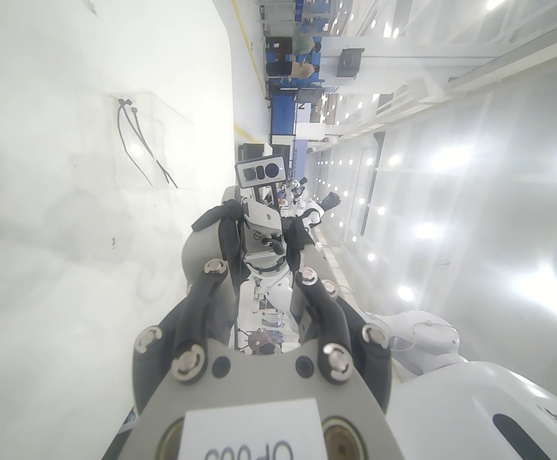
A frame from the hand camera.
Measured from the camera, point x=371, y=271 is 19.0 feet away.
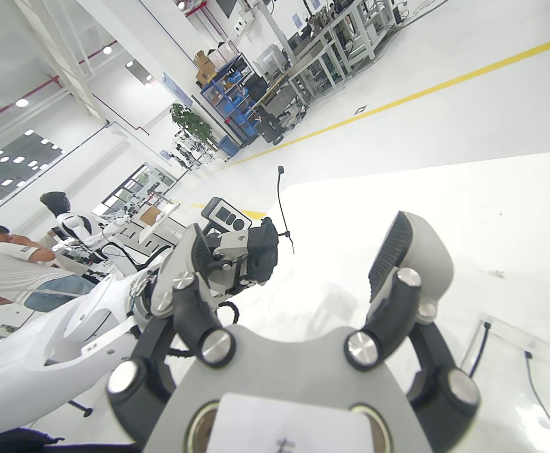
Measured from the camera, point x=353, y=47 is 10.3 feet away.
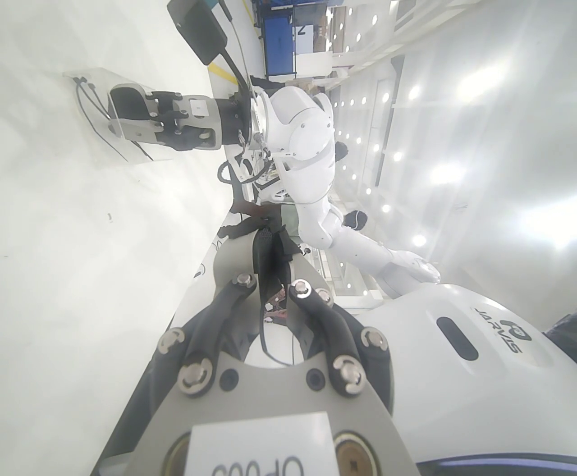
Measured from the camera, the block @ x=97, y=144 is 0.8 feet away.
